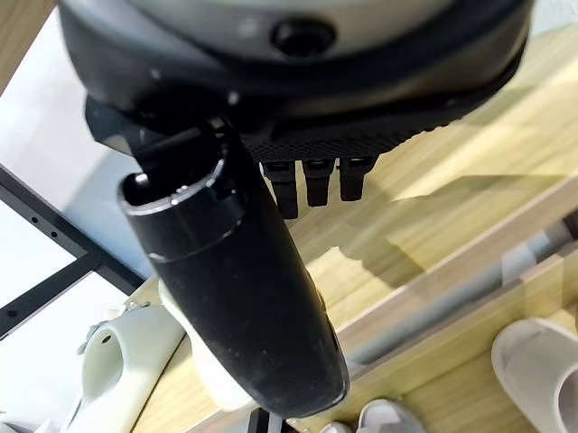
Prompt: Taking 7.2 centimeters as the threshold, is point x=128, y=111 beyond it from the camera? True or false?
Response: false

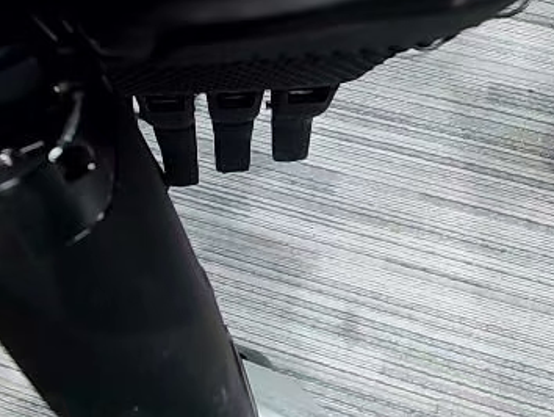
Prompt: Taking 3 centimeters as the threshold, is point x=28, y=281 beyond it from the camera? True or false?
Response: true

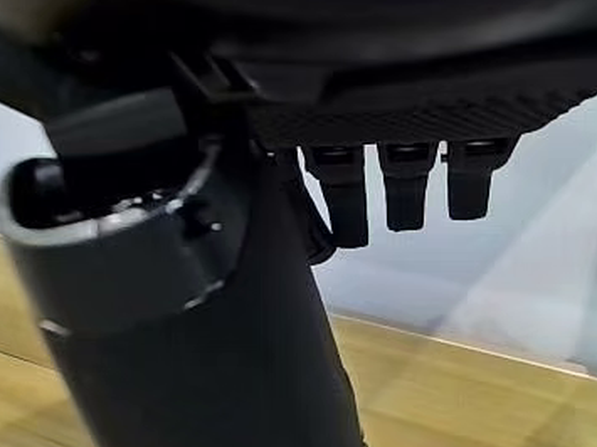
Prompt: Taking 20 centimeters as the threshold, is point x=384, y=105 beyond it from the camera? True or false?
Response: false

